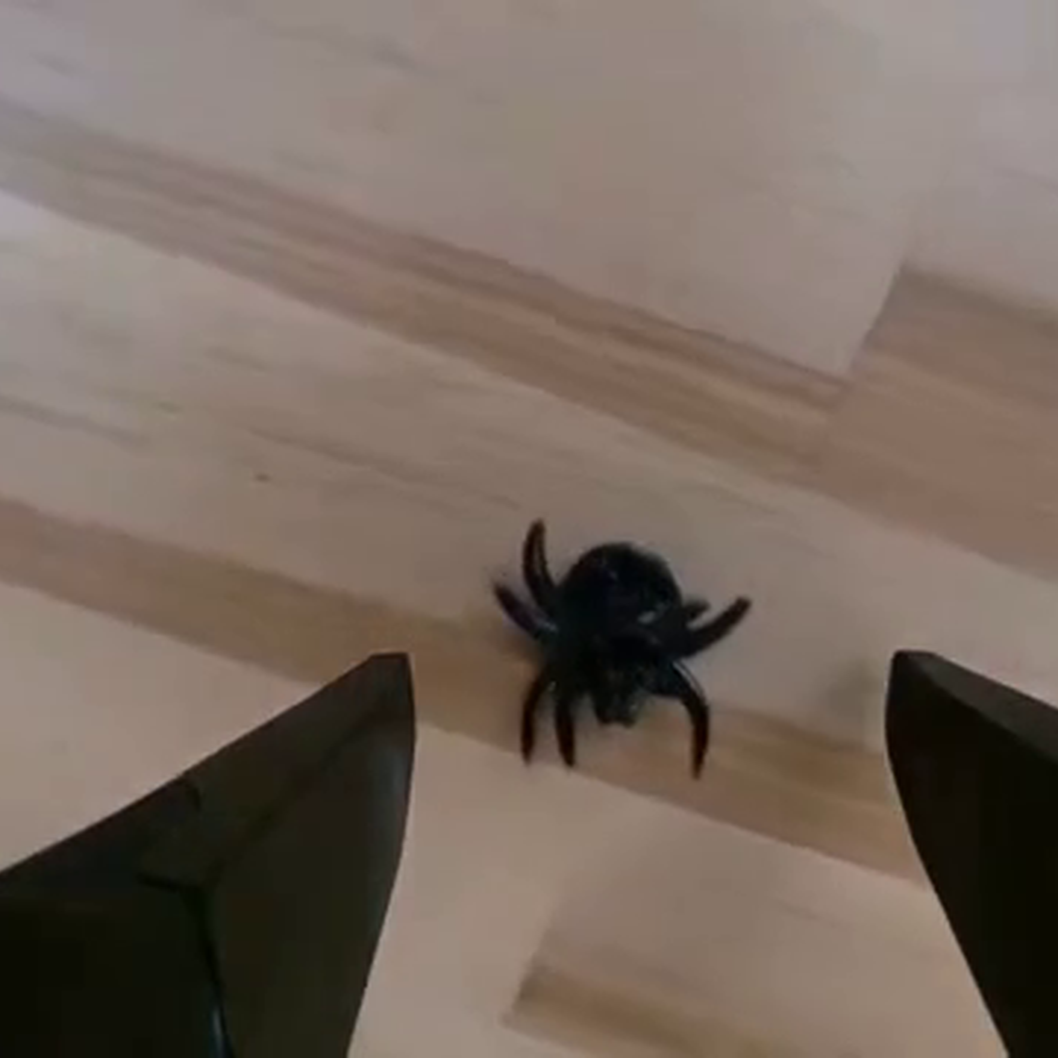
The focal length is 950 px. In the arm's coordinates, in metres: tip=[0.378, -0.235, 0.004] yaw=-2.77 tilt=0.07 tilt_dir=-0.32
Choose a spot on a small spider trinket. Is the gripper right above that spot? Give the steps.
Small spider trinket: pixel (612, 645)
Spot straight below the gripper: (664, 667)
Gap right in the picture ≈ -0.007 m
Gap up in the picture ≈ 0.003 m
Picture right, in the arm's axes = (cos(yaw), sin(yaw)) = (cos(-2.77), sin(-2.77)) = (-0.932, -0.363)
Picture up, in the arm's axes = (-sin(yaw), cos(yaw)) = (0.363, -0.932)
Move = gap right × picture right + gap up × picture up = -0.007 × (-0.932, -0.363) + 0.003 × (0.363, -0.932) = (0.008, 0.000) m
Goal = tip + move = (0.378, -0.235) + (0.008, 0.000) = (0.386, -0.235) m
Length of the move = √(0.008² + 0.000²) = 0.008 m
Lined up (within 0.02 m)? 0.008 < 0.02, so yes
